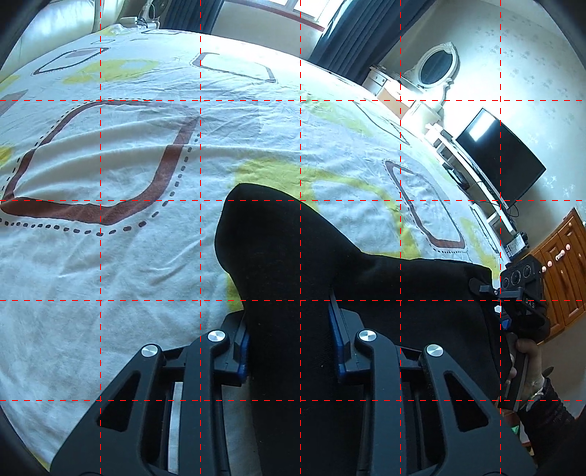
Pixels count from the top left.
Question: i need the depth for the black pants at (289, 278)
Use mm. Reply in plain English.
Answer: Approximately 108 millimeters.

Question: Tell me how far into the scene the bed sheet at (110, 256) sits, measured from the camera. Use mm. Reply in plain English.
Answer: I'd estimate 112 millimeters.

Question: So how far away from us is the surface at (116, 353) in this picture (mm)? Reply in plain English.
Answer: 79 millimeters or so.

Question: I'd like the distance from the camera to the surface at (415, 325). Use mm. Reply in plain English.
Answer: About 153 millimeters from the camera.

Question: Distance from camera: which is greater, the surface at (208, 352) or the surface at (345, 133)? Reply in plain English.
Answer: The surface at (345, 133) lies farther out.

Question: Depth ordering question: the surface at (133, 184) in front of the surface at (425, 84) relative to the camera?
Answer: Yes

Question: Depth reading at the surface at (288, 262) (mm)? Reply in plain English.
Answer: Looks like 113 millimeters.

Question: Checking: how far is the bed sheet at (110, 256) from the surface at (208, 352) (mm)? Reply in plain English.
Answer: I get 104 millimeters.

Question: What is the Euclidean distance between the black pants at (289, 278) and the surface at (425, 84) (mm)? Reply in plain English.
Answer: They're about 3303 millimeters apart.

